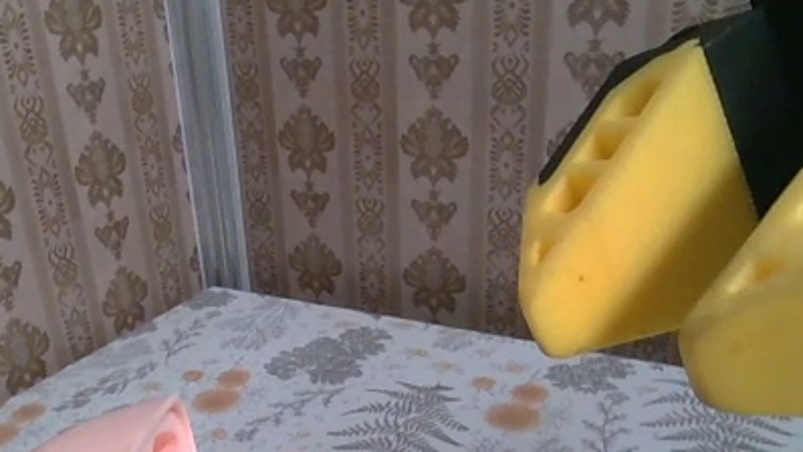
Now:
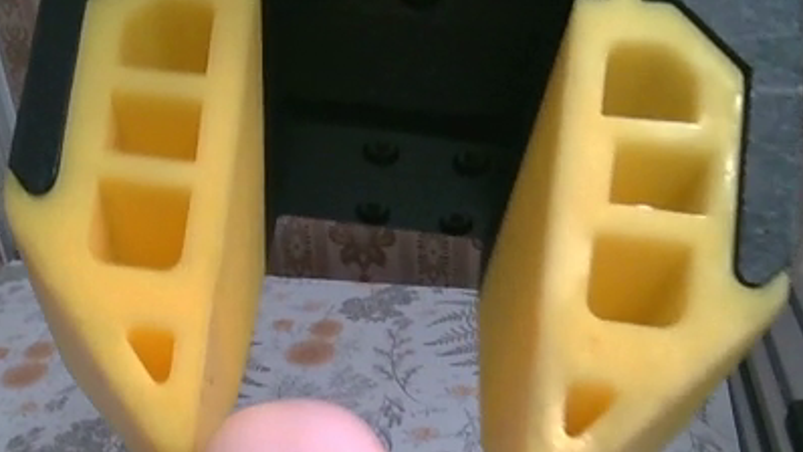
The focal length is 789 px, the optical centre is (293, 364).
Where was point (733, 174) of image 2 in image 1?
out of view
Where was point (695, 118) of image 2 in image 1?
out of view
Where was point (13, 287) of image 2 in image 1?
[210, 312]
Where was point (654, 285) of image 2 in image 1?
moved
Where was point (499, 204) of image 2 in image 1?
moved
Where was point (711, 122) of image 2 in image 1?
out of view
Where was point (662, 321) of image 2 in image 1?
moved
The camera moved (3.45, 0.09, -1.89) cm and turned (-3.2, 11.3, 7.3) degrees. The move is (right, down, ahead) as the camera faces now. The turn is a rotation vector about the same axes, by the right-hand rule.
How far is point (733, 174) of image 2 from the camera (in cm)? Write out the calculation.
Same point in image 1: out of view, so can't triangulate
Depth by eye ≈ 8.5 cm
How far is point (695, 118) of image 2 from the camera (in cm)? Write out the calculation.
Same point in image 1: out of view, so can't triangulate
Depth by eye ≈ 8.8 cm
